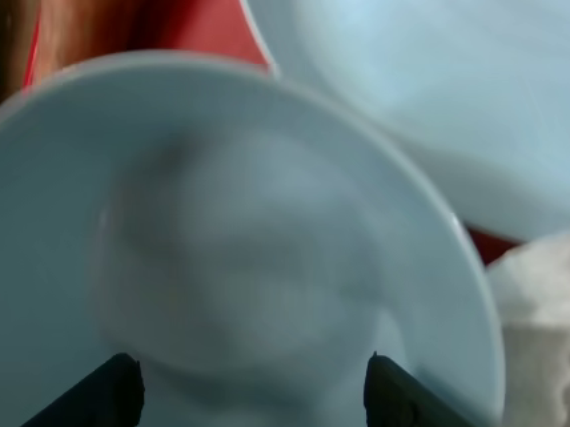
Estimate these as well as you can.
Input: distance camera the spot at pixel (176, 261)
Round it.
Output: approx. 12 cm
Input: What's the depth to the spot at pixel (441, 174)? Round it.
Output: approx. 11 cm
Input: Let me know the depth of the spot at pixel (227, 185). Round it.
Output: approx. 11 cm
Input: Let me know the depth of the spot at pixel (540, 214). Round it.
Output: approx. 10 cm
